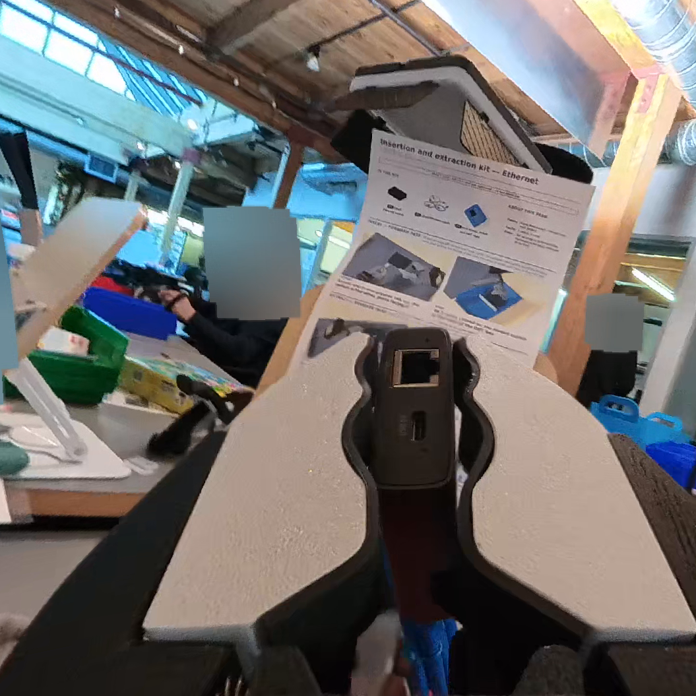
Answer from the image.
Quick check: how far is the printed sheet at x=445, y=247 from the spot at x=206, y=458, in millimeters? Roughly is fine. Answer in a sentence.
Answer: It comes to 633 mm.
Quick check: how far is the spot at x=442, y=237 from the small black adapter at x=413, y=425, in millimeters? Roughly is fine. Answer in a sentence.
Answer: It comes to 612 mm.
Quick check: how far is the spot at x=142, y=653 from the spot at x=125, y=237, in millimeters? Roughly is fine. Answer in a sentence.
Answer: It comes to 602 mm.
